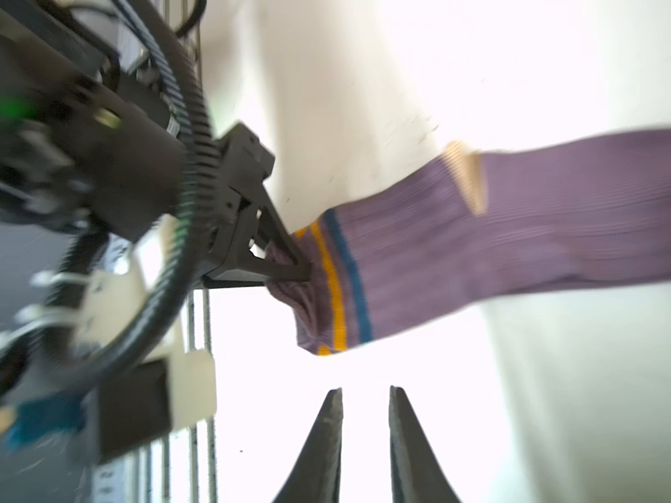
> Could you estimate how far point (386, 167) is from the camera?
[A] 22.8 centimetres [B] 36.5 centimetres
A
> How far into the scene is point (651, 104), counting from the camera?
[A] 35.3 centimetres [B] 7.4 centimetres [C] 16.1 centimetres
C
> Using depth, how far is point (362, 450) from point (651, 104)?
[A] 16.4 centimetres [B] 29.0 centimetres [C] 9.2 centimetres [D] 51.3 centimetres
B
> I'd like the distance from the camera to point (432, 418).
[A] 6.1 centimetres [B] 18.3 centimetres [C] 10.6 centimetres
B
